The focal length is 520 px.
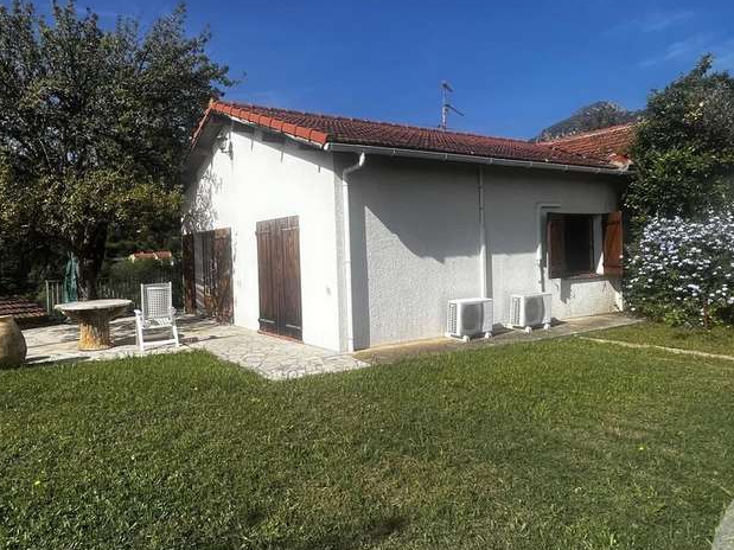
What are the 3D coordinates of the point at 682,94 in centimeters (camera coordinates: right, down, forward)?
(650, -381, 1168)

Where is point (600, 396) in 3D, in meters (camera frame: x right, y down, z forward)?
(2.45, 1.29, 5.97)

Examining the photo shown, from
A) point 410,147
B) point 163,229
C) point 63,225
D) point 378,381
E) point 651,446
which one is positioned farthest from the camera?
point 163,229

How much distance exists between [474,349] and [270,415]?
4238 millimetres

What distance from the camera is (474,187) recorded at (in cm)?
988

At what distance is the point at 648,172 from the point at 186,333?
10410mm

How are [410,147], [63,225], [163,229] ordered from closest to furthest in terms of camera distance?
[410,147] → [63,225] → [163,229]

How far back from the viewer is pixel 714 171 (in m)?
12.0

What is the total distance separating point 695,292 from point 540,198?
3.21 metres

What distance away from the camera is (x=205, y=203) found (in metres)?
12.6

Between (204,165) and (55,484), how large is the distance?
10067 millimetres

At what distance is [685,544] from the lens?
3.15 metres

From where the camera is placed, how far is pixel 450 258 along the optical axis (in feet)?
31.3

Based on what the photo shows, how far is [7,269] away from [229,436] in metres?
17.8

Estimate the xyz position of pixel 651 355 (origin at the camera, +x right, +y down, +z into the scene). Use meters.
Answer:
(4.09, 1.16, 8.24)

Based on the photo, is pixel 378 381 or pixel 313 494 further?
pixel 378 381

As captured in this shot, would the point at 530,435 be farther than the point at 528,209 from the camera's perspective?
No

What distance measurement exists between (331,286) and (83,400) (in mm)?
4002

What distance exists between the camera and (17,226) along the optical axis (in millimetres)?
9732

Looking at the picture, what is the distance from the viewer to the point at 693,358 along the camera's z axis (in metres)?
8.00

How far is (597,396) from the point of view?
597 centimetres

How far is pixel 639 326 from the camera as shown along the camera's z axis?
10775 millimetres

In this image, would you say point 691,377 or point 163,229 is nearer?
point 691,377
